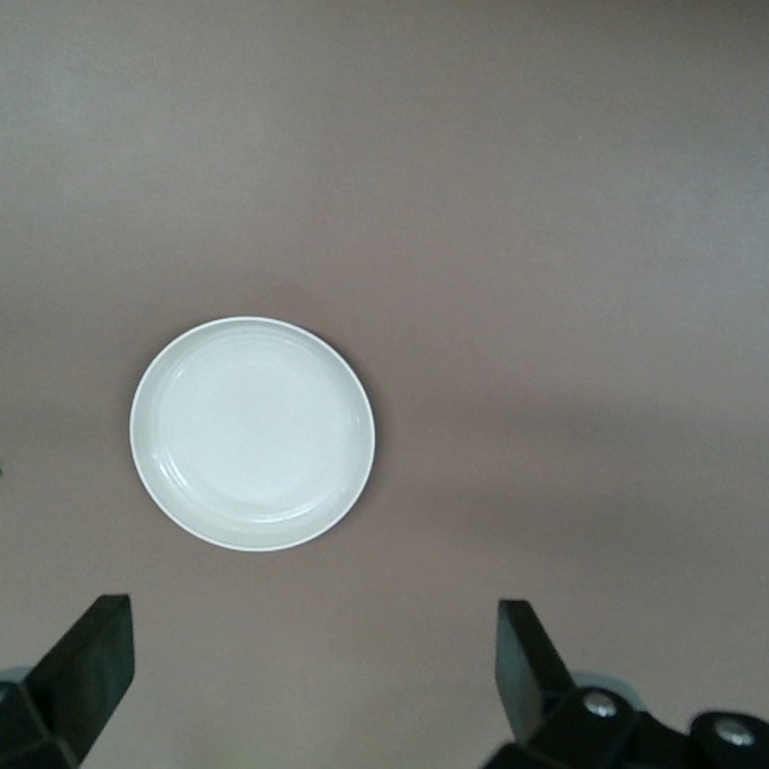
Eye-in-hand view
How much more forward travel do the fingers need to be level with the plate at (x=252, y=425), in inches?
Still 14.1 inches.

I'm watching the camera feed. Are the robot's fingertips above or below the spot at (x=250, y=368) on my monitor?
The robot's fingertips appear below the spot at (x=250, y=368) in the shot.

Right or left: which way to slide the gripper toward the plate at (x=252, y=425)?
Easy: left.

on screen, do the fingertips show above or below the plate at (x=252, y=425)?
The fingertips appear below the plate at (x=252, y=425) in the image.

